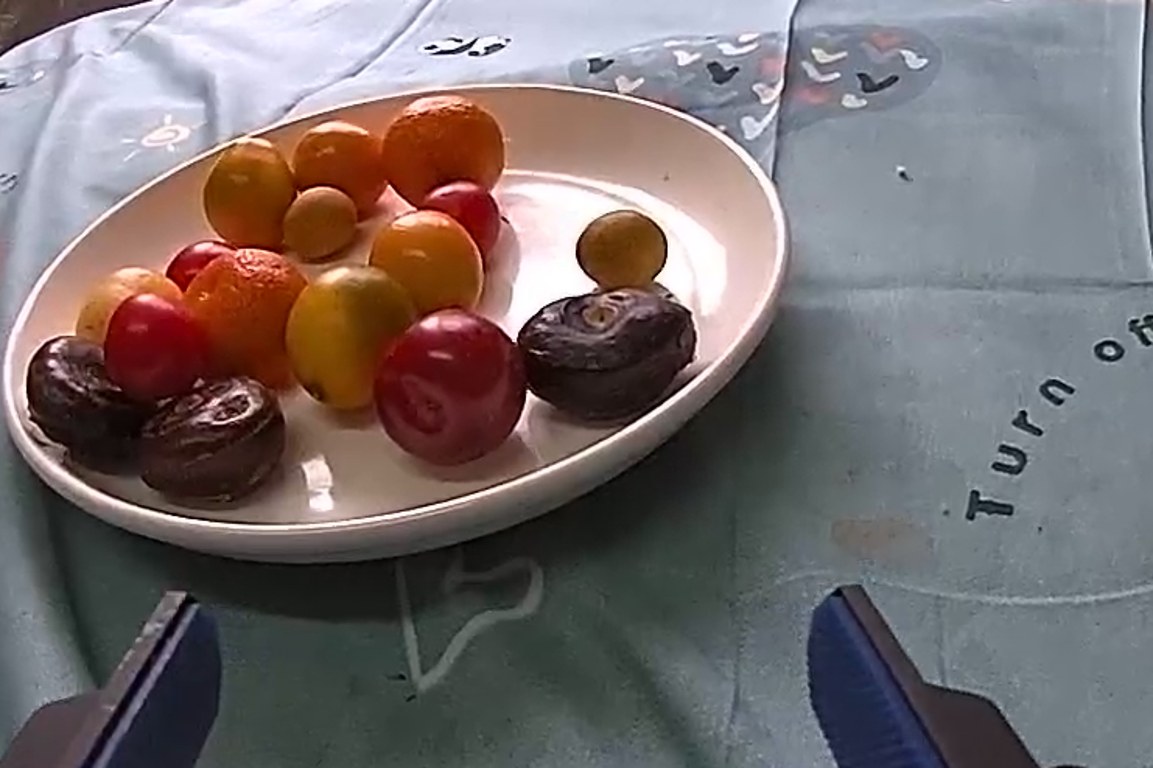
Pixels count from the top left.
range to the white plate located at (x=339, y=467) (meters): 0.258
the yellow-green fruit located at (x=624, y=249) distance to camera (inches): 11.7
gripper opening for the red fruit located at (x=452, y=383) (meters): 0.039
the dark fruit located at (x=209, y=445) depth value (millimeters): 238
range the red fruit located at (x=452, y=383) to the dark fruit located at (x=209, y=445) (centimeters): 6.6
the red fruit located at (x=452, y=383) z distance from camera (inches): 9.1
